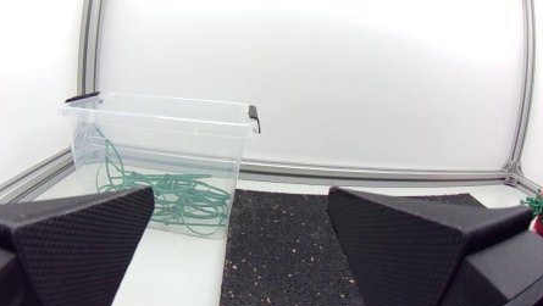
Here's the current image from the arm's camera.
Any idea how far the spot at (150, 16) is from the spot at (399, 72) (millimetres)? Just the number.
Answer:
614
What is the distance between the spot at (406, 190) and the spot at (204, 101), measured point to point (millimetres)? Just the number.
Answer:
528
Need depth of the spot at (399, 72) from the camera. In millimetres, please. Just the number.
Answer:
618
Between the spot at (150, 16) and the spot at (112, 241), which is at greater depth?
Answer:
spot at (150, 16)
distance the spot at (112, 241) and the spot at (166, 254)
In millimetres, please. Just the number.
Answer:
288
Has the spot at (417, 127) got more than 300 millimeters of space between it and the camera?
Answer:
Yes
